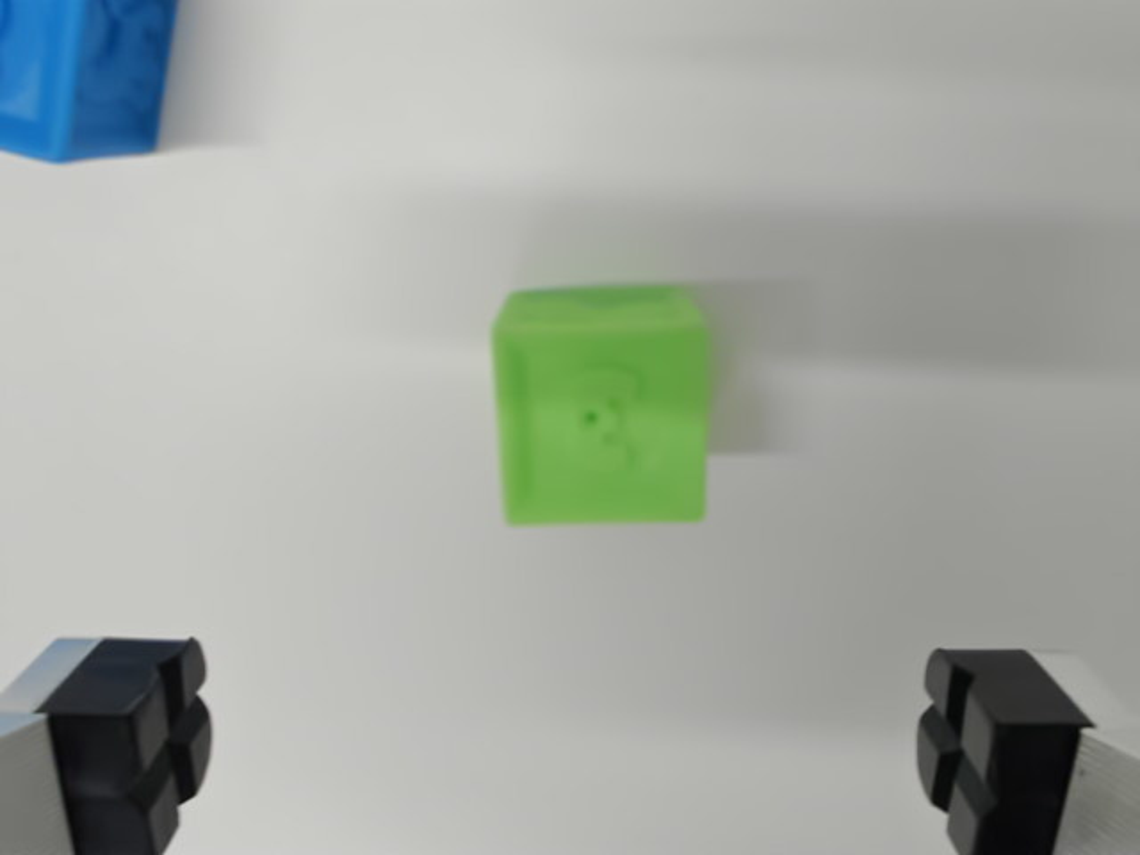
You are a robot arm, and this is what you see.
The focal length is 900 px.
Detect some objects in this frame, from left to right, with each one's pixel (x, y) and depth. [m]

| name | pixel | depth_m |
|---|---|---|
| blue block | [81, 79] | 0.212 |
| green block | [604, 394] | 0.228 |

